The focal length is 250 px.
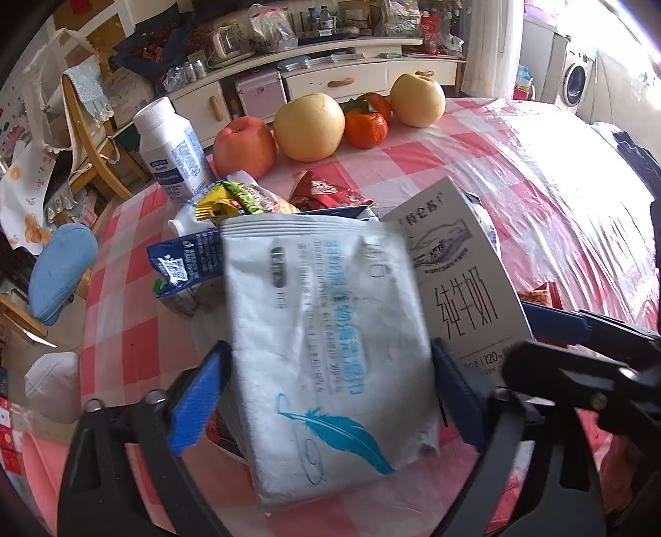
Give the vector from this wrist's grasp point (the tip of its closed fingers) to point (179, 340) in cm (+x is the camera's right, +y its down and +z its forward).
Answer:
(-12.7, 2.2, 4.9)

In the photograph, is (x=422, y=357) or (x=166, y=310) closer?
(x=422, y=357)

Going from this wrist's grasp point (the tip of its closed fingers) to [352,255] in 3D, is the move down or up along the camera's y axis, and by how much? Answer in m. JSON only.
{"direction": "up", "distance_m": 0.043}

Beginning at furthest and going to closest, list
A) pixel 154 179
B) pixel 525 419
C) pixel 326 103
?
pixel 154 179
pixel 326 103
pixel 525 419

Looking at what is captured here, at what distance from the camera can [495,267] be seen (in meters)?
0.098

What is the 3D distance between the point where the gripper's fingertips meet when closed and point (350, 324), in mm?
35

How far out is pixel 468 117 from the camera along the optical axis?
1.053ft

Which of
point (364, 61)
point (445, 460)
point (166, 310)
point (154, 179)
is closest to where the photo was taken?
point (445, 460)

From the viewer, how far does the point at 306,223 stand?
116 millimetres

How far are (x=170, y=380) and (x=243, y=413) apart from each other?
0.133m

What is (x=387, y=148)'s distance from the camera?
278mm

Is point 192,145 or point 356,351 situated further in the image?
point 192,145

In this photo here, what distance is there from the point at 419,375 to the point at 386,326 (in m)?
0.024

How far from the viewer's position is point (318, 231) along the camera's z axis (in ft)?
0.379

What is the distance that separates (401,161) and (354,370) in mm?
248

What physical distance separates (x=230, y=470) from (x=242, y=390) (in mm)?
108

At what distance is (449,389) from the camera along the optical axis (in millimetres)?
75

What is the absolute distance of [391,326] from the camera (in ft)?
0.328

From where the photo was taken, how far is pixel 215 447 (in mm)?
135

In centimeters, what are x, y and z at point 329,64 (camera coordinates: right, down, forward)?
(-1.3, -107.0, 98.0)

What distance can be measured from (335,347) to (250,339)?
0.107ft

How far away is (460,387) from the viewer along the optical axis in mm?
68

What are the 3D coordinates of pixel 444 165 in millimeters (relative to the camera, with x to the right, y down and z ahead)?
(129, -124, 255)

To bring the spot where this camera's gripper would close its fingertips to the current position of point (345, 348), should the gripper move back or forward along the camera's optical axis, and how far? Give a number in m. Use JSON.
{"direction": "back", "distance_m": 0.036}

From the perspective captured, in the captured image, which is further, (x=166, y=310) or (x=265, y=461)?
(x=166, y=310)

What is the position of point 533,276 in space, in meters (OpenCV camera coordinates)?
(0.179, 0.003, 0.173)

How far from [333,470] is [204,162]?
0.285 meters
